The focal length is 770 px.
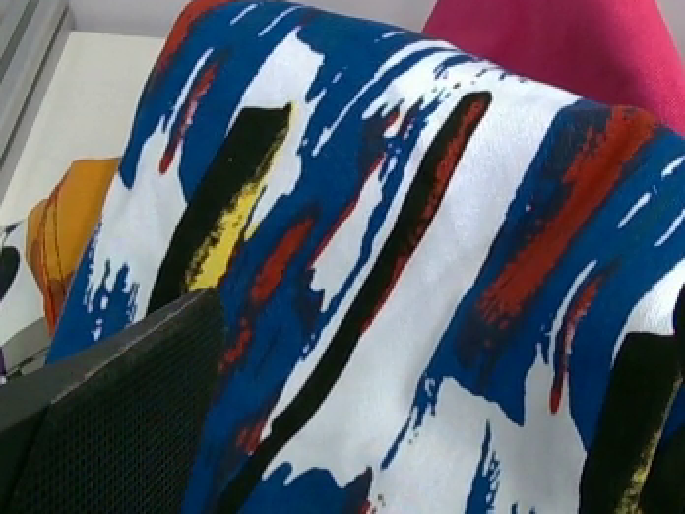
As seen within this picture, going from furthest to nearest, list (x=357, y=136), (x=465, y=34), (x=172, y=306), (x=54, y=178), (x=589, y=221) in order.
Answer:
(x=54, y=178) > (x=465, y=34) > (x=357, y=136) > (x=589, y=221) > (x=172, y=306)

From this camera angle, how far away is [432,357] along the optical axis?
0.257 metres

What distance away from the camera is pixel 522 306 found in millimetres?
229

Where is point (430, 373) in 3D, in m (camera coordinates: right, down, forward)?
(0.029, 0.038, 0.256)

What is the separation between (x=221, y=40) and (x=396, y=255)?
0.100 metres

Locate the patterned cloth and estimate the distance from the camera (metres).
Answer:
(412, 188), 0.249 metres

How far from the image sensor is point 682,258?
20.3cm

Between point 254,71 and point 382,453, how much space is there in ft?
0.452

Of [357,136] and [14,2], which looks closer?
[357,136]

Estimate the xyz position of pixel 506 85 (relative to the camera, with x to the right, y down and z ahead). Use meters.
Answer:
(0.055, -0.057, 0.251)

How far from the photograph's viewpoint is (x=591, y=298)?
0.211 m

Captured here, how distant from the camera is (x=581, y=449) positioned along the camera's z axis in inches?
8.39

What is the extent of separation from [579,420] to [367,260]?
87 mm

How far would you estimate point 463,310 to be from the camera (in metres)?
0.252

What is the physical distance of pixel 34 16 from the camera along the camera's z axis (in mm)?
692

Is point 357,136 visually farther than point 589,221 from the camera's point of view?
Yes

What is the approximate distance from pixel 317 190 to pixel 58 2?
21.59 inches

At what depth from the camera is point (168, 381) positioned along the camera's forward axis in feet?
0.413
